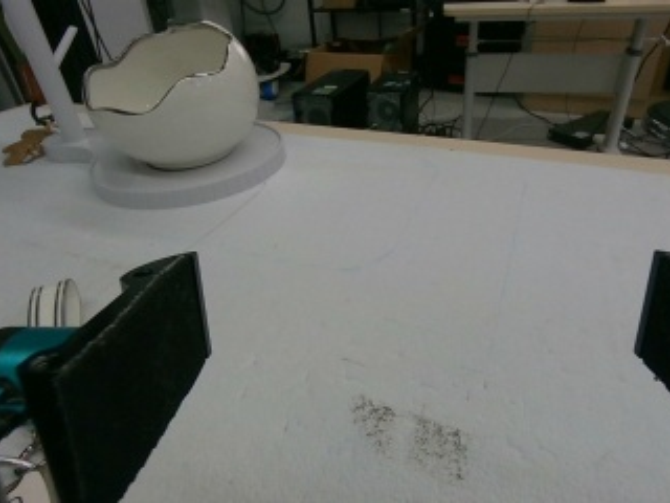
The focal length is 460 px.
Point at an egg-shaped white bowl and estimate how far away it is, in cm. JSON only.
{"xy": [170, 99], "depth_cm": 32.2}
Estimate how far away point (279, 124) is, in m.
0.53
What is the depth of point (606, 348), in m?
0.21
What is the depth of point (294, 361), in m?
0.22
